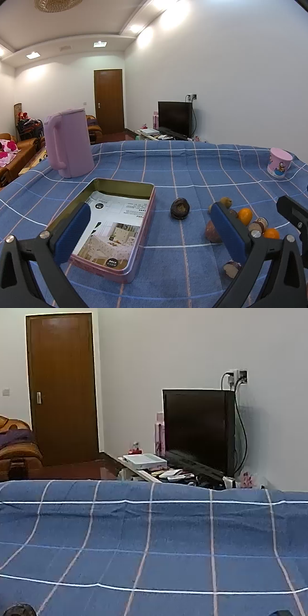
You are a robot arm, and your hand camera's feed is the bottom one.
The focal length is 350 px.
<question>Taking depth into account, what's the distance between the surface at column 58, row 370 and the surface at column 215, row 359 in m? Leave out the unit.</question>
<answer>2.891</answer>
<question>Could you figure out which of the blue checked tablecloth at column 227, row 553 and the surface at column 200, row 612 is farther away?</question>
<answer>blue checked tablecloth at column 227, row 553</answer>
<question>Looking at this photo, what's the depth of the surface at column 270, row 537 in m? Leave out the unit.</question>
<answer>0.455</answer>
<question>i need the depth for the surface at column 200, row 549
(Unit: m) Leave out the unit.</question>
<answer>0.451</answer>
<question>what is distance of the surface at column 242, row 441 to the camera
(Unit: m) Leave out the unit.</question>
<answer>1.824</answer>
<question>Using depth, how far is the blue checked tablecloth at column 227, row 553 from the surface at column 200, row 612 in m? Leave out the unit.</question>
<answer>0.136</answer>
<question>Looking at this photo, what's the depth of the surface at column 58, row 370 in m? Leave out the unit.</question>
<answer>4.322</answer>
